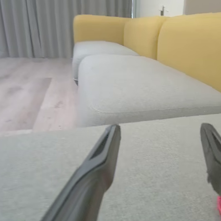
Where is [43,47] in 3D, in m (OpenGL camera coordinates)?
(-1.020, 0.992, -3.498)

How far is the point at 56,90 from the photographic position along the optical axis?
1.934 m

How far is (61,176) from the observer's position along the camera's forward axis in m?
0.284

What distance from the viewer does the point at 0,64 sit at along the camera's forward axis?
2.946 meters

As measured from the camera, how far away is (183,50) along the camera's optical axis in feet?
3.913

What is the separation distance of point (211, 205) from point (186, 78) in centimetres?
81.5

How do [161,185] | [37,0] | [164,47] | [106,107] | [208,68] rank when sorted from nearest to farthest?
1. [161,185]
2. [106,107]
3. [208,68]
4. [164,47]
5. [37,0]

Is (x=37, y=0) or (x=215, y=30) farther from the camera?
(x=37, y=0)

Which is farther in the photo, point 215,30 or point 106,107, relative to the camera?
point 215,30

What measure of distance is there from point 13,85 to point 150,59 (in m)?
1.313

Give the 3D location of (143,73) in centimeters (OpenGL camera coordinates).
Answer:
(14.7, 16.5, -91.7)

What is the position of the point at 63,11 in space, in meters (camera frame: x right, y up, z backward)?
(-0.703, 1.524, -3.363)

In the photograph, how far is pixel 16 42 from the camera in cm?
341.9

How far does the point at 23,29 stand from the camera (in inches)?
132.92

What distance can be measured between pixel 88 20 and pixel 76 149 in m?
2.661

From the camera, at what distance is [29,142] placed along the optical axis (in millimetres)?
383

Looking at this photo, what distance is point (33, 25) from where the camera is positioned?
132.96 inches

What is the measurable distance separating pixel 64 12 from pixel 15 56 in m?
1.010

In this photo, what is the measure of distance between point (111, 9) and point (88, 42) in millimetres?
1354

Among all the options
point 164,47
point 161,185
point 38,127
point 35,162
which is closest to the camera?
point 161,185

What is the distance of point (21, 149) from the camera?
14.21 inches

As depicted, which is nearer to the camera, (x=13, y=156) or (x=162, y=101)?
(x=13, y=156)

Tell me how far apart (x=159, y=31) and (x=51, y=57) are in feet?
7.800
